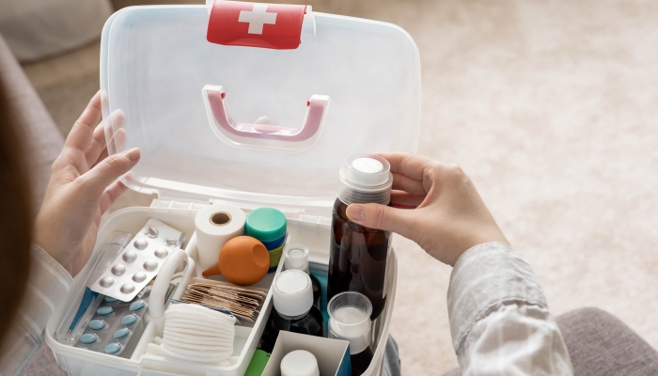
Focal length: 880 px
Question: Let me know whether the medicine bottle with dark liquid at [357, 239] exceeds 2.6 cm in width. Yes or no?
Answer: yes

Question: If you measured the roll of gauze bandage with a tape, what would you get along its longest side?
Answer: 6.0 cm

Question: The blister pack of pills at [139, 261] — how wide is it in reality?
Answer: 3.8 cm

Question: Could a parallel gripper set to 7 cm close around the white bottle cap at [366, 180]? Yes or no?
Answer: yes

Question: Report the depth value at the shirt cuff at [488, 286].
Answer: 70.2 cm

